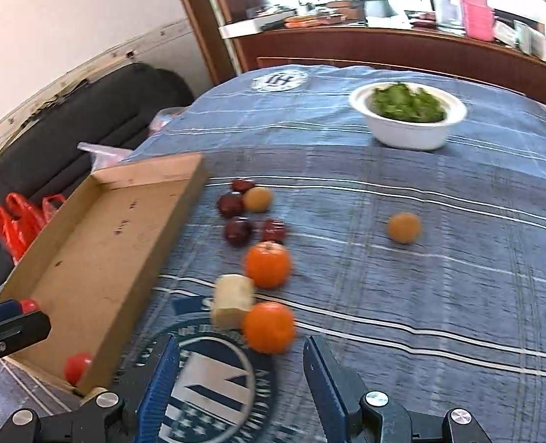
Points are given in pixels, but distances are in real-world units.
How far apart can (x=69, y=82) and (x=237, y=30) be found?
80.5 cm

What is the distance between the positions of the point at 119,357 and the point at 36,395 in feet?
0.356

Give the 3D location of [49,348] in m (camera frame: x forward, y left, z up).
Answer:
(0.216, 0.217, -0.118)

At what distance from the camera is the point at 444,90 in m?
0.456

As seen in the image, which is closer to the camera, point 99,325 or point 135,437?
point 135,437

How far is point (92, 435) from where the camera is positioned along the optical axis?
0.048 metres

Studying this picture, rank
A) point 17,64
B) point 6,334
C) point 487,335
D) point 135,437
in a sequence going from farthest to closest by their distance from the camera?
1. point 17,64
2. point 487,335
3. point 6,334
4. point 135,437

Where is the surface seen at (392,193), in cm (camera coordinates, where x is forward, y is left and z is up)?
(28.7, -11.9, 3.1)

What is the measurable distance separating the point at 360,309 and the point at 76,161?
3.904 feet

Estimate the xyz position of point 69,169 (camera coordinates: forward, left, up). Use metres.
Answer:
(0.981, 0.780, 0.231)

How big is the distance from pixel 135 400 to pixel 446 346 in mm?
186

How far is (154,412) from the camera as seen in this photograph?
0.219 ft

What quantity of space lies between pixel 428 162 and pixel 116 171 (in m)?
0.417

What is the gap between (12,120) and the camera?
3.017 feet

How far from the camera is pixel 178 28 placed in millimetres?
1371

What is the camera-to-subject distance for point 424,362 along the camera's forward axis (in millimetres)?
161

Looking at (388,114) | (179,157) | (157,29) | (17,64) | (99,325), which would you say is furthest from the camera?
(157,29)

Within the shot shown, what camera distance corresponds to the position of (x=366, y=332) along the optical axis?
18.8 cm

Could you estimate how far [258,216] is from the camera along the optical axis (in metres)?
0.301

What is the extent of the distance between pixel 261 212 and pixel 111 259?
0.561 ft

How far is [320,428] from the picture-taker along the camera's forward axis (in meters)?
0.146

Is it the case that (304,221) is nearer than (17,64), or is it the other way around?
(304,221)

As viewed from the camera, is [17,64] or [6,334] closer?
[6,334]
